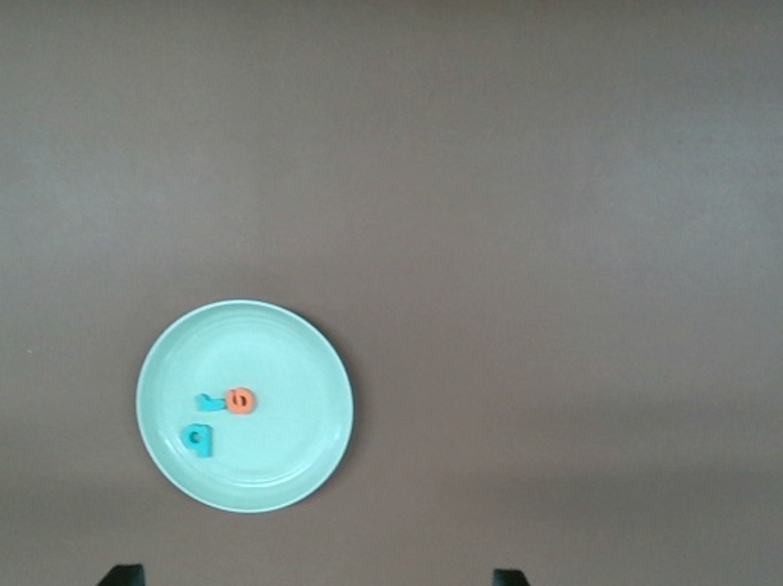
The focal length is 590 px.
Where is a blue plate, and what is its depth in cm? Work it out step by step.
Pixel: (265, 457)
Edges: (137, 406), (352, 406)
Apparent size = 352 - 137 = 215 px
Actual size: about 19.8 cm
Distance from the camera = focal length * actual size / apparent size = 590 * 19.8 / 215 = 54.3 cm
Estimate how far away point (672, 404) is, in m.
0.548
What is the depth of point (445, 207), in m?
0.529
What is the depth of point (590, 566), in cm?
57.3
